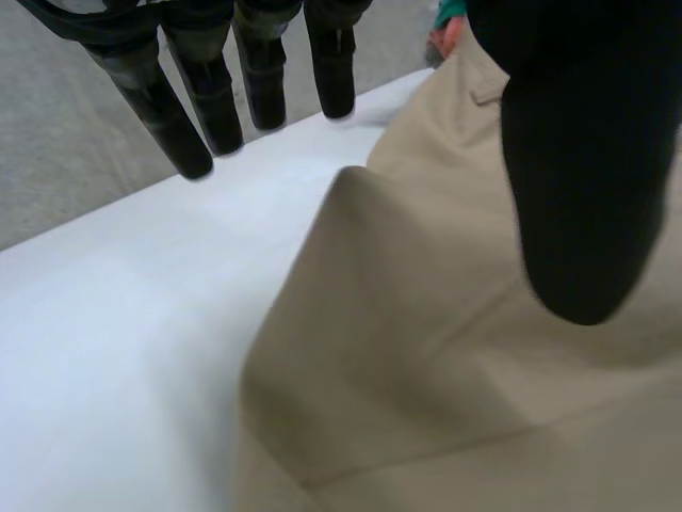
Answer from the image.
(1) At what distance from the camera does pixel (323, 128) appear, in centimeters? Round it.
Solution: 70 centimeters
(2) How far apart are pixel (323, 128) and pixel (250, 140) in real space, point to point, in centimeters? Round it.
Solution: 13 centimeters
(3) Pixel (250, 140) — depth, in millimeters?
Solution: 720 millimeters
